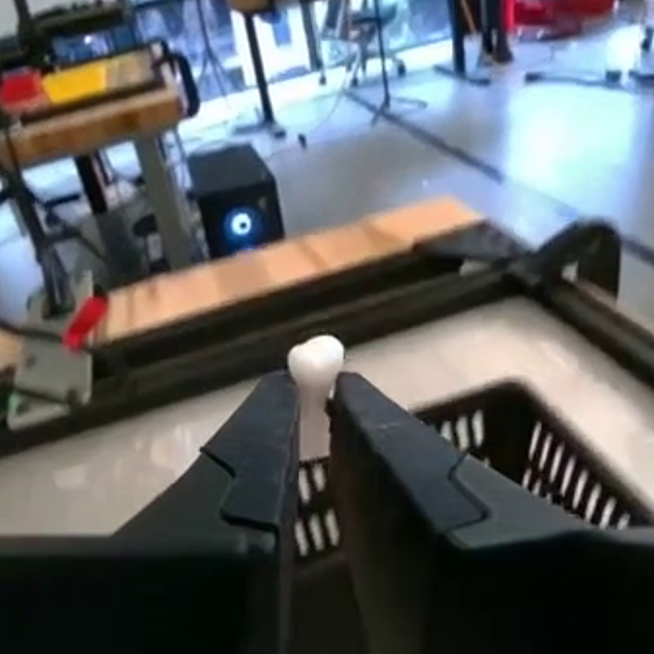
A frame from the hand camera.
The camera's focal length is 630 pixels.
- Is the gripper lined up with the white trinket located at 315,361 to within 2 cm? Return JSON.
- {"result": true}
